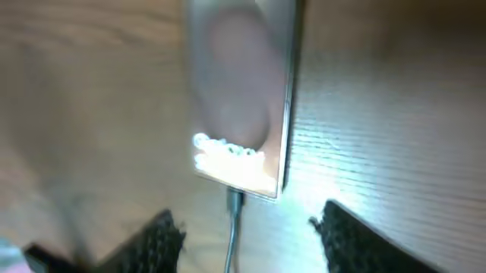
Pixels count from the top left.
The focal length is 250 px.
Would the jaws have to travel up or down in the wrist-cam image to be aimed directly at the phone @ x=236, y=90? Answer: up
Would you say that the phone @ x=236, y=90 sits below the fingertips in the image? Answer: no
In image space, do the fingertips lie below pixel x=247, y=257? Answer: no
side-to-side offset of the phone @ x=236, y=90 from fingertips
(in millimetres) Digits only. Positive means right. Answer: -4
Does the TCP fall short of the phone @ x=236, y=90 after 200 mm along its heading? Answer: no
